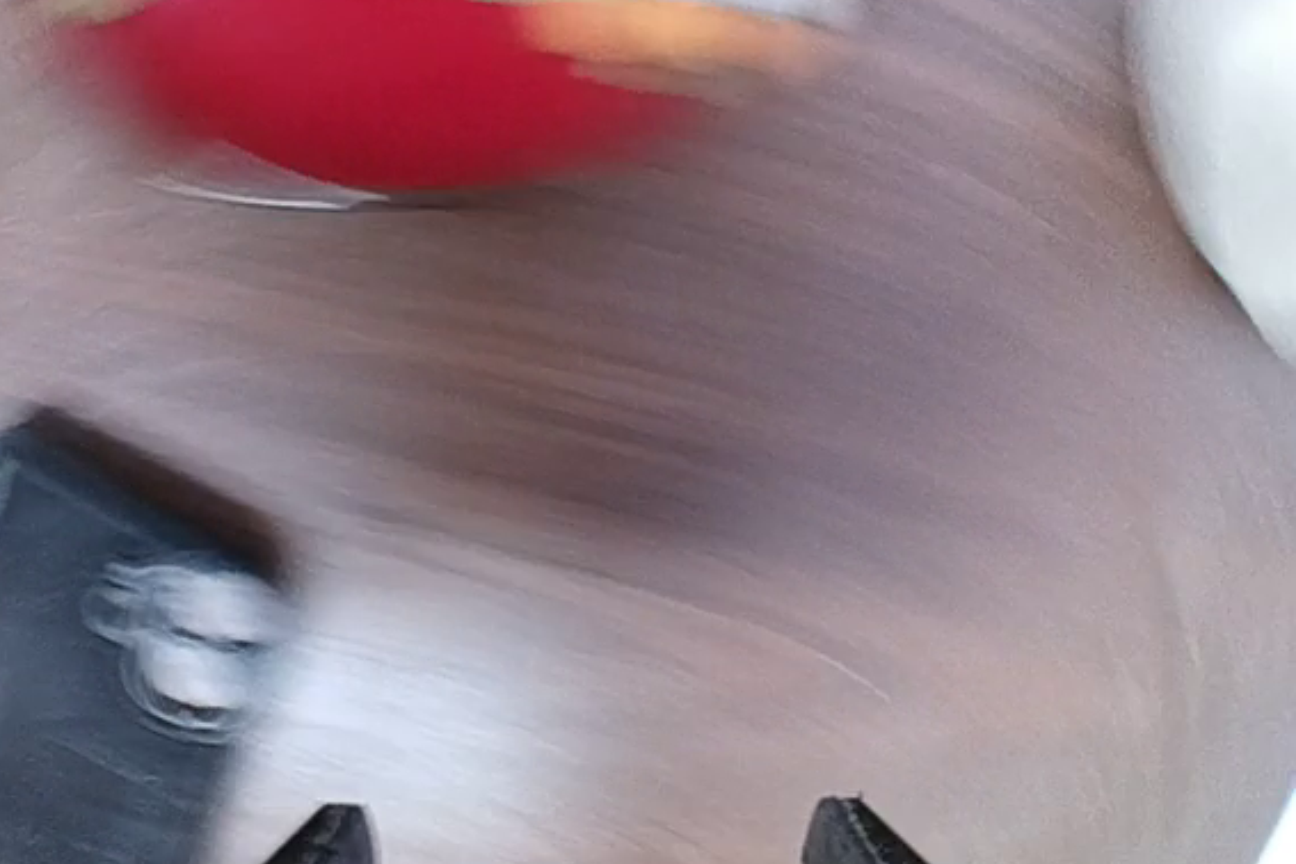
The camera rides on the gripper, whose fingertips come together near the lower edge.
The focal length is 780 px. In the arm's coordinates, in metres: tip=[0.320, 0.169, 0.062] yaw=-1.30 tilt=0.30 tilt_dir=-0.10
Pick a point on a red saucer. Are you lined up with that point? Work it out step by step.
Red saucer: pixel (382, 53)
Spot straight below the gripper: (555, 678)
Gap right in the picture ≈ -0.027 m
Gap up in the picture ≈ 0.115 m
Picture right, in the arm's axes = (cos(yaw), sin(yaw)) = (cos(-1.30), sin(-1.30)) = (0.267, -0.964)
Picture up, in the arm's axes = (-sin(yaw), cos(yaw)) = (0.964, 0.267)
Move = gap right × picture right + gap up × picture up = -0.027 × (0.267, -0.964) + 0.115 × (0.964, 0.267) = (0.104, 0.057) m
New position = tip + move = (0.320, 0.169) + (0.104, 0.057) = (0.424, 0.226) m
Distance to move = √(0.104² + 0.057²) = 0.119 m
Lined up (within 0.02 m)? 0.119 ≥ 0.02, so no
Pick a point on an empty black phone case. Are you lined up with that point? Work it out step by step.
Empty black phone case: pixel (62, 716)
Spot straight below the gripper: (555, 678)
Gap right in the picture ≈ -0.109 m
Gap up in the picture ≈ -0.010 m
Picture right, in the arm's axes = (cos(yaw), sin(yaw)) = (cos(-1.30), sin(-1.30)) = (0.267, -0.964)
Picture up, in the arm's axes = (-sin(yaw), cos(yaw)) = (0.964, 0.267)
Move = gap right × picture right + gap up × picture up = -0.109 × (0.267, -0.964) + (-0.010) × (0.964, 0.267) = (-0.039, 0.102) m
New position = tip + move = (0.320, 0.169) + (-0.039, 0.102) = (0.281, 0.271) m
Distance to move = √((-0.039)² + 0.102²) = 0.109 m
Lined up (within 0.02 m)? 0.109 ≥ 0.02, so no
